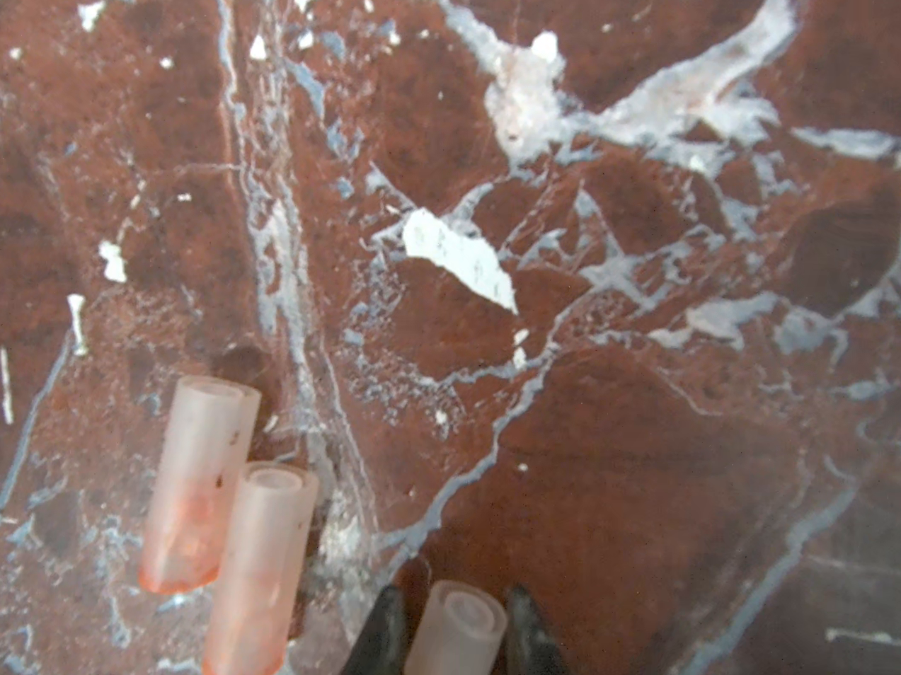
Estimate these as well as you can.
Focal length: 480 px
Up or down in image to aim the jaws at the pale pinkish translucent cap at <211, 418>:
Up
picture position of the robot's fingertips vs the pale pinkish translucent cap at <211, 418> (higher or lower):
Lower
